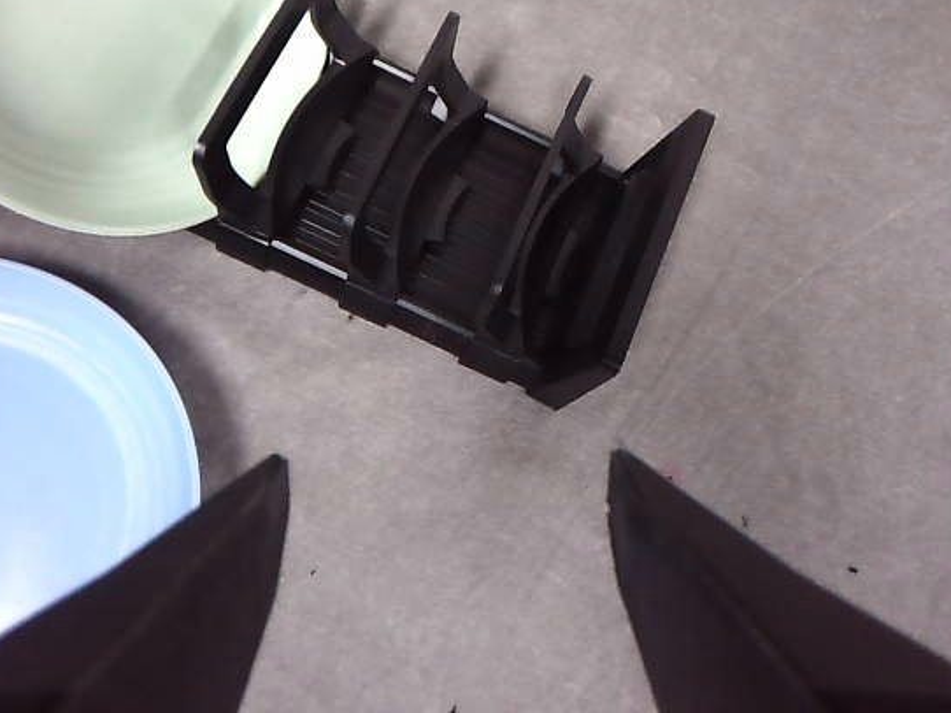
tcp to the pale green plate at (72, 14) along the approach axis, how far
Round it. In the gripper's forward direction, the gap from the tips to the pale green plate at (72, 14) measures 21cm.
Which direction, left or right, aligns the end effector with the blue plate at (34, 448)? Relative to the end effector, the blue plate at (34, 448) falls on the left.
Tell me the distance from the viewpoint to the blue plate at (34, 448). Round it. The depth of the blue plate at (34, 448) is 31cm.
State the up/down offset of the pale green plate at (72, 14) from the gripper's pointing line in the tool frame. Round it. In the end effector frame, the vertical misalignment between the approach axis and the pale green plate at (72, 14) is 6cm up.
